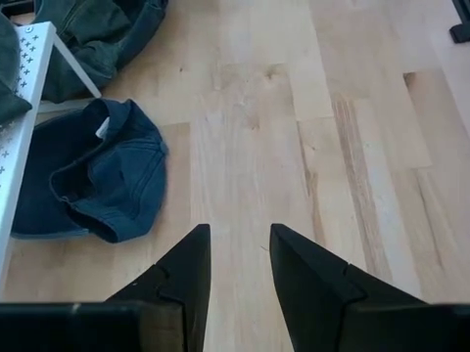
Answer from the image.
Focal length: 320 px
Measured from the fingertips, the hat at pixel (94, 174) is 13 inches away.
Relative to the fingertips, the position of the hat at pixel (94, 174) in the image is higher.
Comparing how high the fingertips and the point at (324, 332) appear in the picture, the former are higher.
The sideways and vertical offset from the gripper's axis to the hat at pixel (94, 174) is 6 inches left and 3 inches down.
